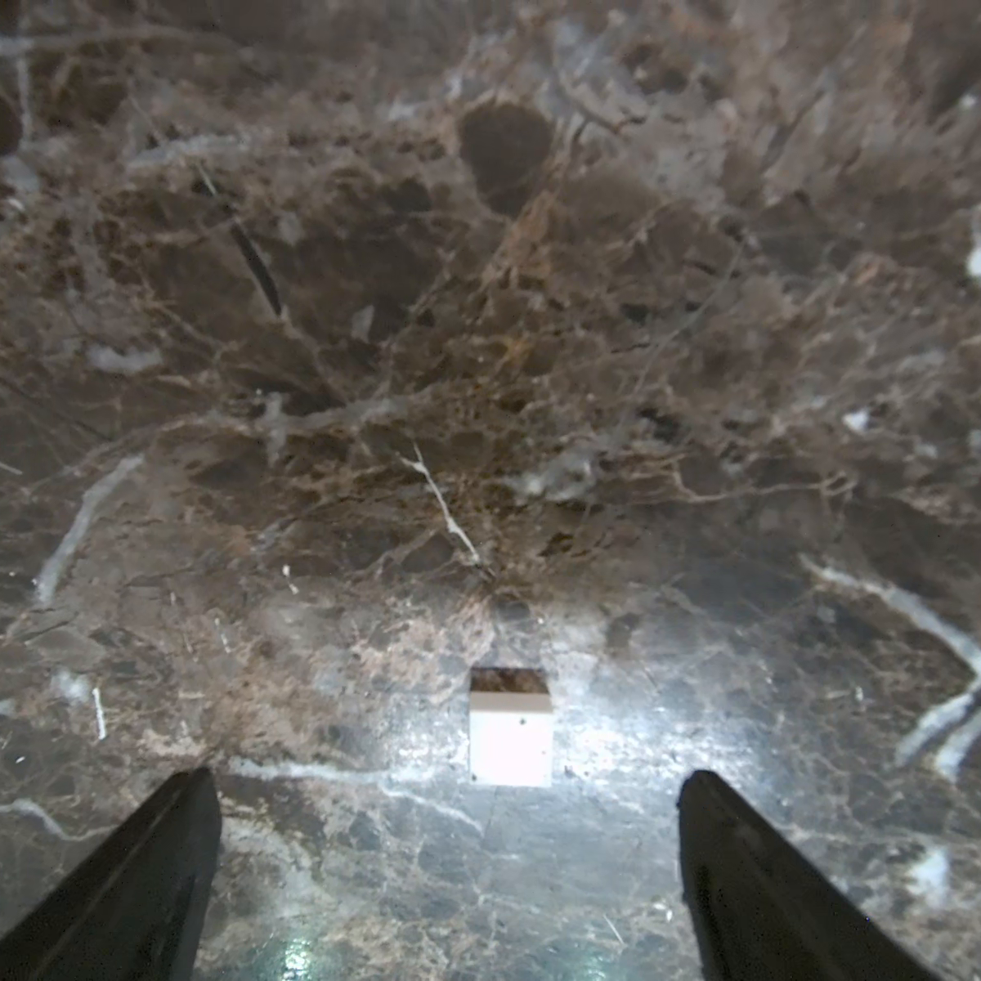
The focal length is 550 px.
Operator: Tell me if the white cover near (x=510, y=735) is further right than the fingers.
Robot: yes
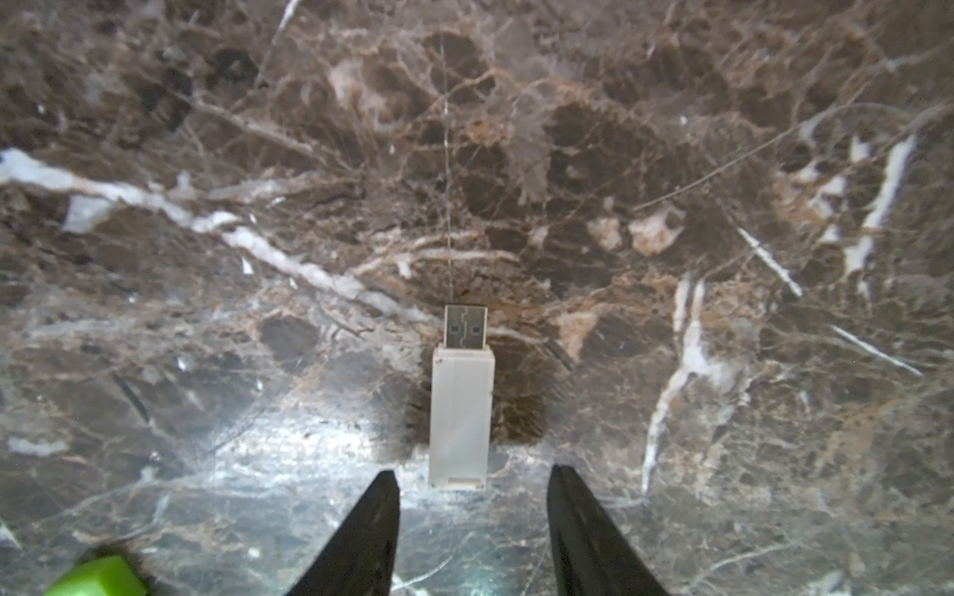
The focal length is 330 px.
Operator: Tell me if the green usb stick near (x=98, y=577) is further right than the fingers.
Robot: no
